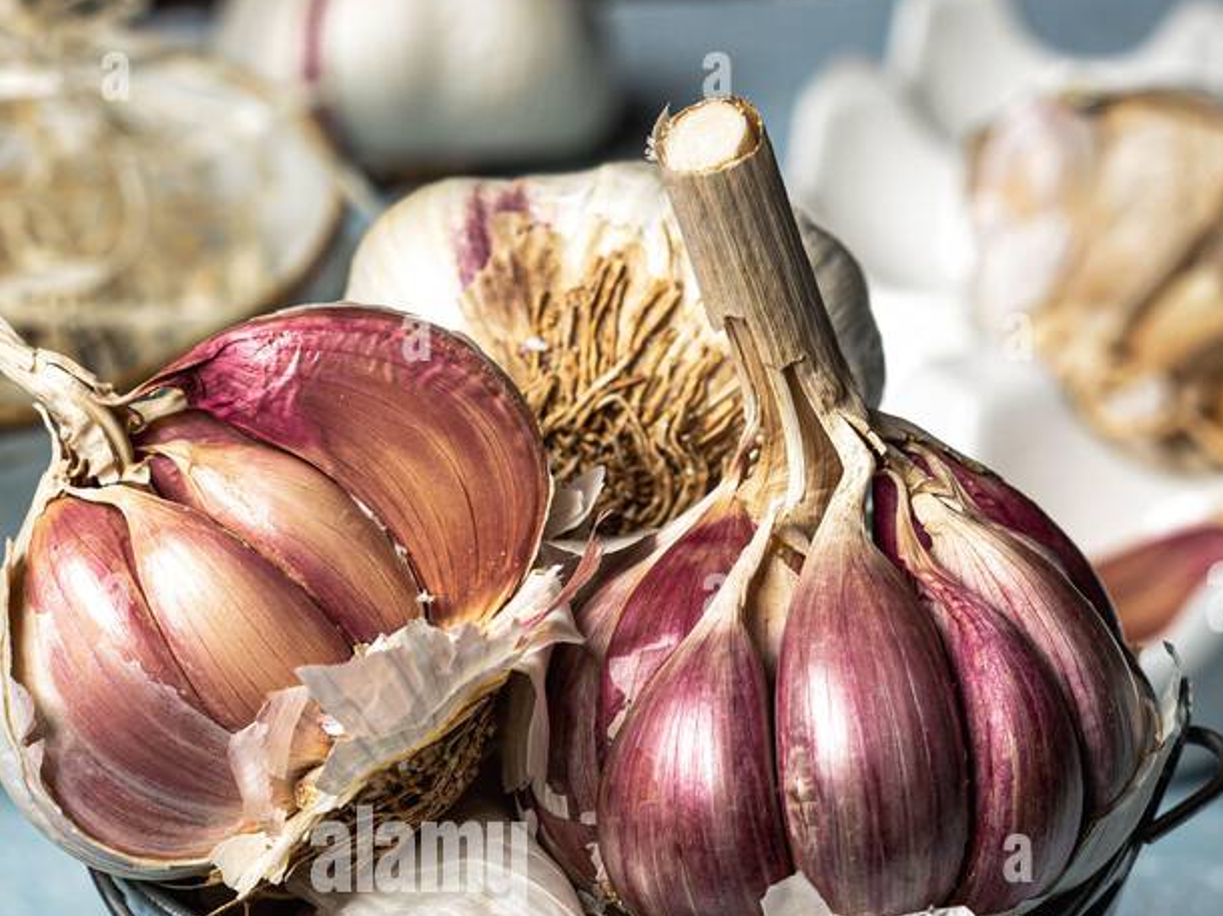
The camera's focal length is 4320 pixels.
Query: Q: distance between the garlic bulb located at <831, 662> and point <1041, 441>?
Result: 18.8 cm
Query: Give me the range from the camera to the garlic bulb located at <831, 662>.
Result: 36.7 cm
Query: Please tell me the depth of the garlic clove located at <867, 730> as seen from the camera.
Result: 36.5 cm
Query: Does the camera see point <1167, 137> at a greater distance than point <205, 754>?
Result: yes
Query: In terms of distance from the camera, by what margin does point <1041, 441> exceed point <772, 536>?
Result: 17.1 cm
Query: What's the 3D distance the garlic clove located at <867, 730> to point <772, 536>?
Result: 2.1 cm
